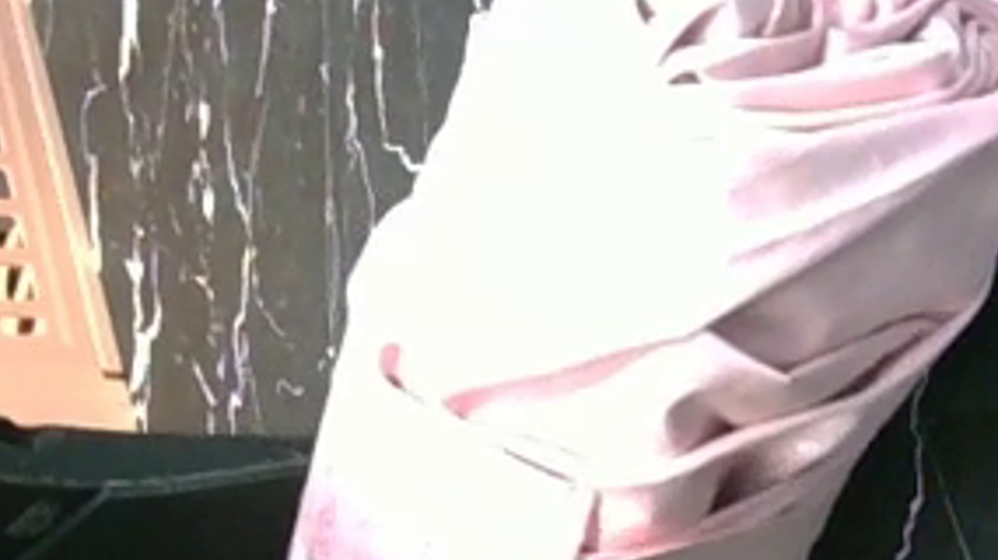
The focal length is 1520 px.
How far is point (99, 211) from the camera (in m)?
0.46
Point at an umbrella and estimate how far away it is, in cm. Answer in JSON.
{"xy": [670, 278], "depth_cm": 14.5}
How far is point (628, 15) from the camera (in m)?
0.15
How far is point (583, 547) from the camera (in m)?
0.16
